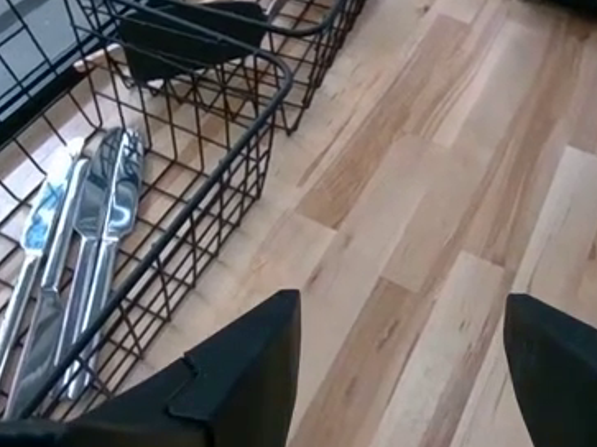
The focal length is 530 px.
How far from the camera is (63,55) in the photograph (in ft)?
1.591

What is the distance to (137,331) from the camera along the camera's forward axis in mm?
365

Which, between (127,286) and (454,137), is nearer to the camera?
(127,286)

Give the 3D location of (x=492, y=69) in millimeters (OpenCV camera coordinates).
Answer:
(187, -148, 496)

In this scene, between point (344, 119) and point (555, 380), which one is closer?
point (555, 380)

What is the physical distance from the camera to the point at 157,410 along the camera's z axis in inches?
2.48

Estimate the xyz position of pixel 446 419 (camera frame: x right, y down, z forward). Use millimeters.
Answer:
(92, 122, 321)

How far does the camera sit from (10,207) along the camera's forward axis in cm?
42.2

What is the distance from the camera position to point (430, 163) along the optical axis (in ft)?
1.428

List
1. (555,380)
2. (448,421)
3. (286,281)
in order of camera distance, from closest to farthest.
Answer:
(555,380)
(448,421)
(286,281)

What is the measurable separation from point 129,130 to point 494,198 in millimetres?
302

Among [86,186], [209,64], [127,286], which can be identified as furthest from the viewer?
[209,64]

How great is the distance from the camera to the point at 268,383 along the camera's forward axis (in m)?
0.082

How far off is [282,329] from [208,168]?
36.2 centimetres

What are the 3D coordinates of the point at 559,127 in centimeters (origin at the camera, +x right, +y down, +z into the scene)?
(23.3, -8.6, 45.3)

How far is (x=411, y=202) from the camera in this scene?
413 millimetres

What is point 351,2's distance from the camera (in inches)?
20.43

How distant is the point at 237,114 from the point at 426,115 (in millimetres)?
166

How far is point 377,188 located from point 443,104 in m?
0.116

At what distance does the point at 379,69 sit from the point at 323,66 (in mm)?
55

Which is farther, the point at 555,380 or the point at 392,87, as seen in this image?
the point at 392,87

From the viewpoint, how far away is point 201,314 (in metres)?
0.369

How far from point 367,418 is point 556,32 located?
43.8 centimetres
